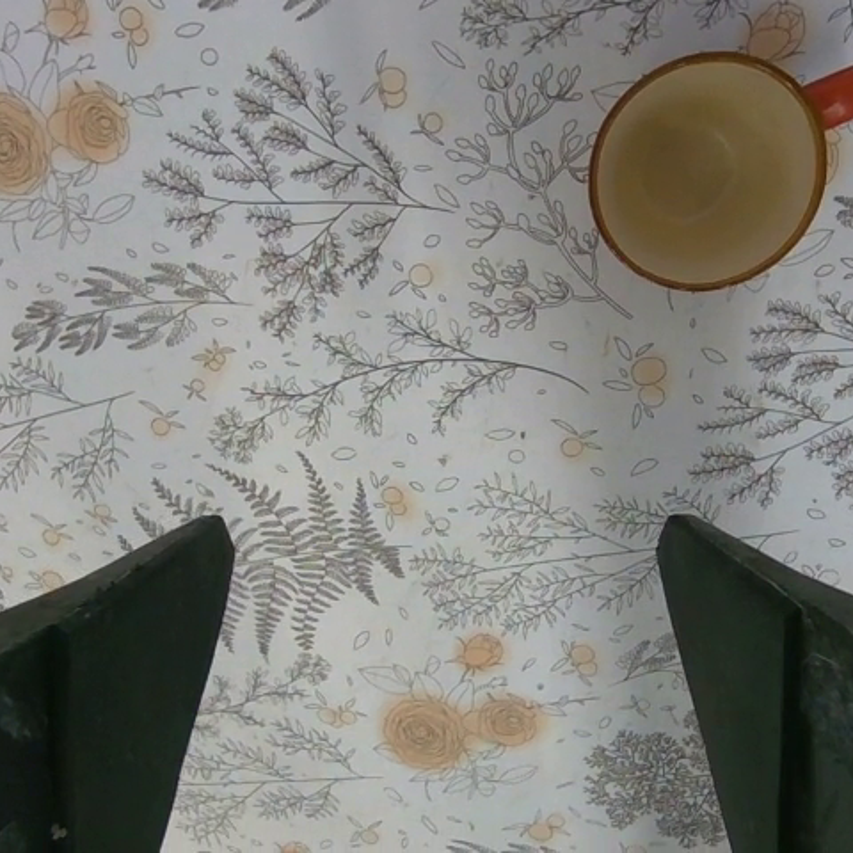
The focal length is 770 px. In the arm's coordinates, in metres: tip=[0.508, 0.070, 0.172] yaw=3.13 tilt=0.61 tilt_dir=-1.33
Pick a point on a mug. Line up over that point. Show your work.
Mug: at (709, 150)
Spot straight below the gripper: (519, 367)
Gap right in the image ≈ 0.058 m
Gap up in the image ≈ 0.076 m
Image right, in the arm's axes = (cos(yaw), sin(yaw)) = (cos(3.13), sin(3.13)) = (-1.000, 0.012)
Image up, in the arm's axes = (-sin(yaw), cos(yaw)) = (-0.012, -1.000)
Move = gap right · image right + gap up · image up = 0.058 · (-1.000, 0.012) + 0.076 · (-0.012, -1.000) = (-0.059, -0.075) m
New position = tip + move = (0.508, 0.070) + (-0.059, -0.075) = (0.449, -0.005) m
Length of the move = √((-0.059)² + (-0.075)²) = 0.095 m
Lined up before moving (within 0.02 m)? 0.095 ≥ 0.02, so no
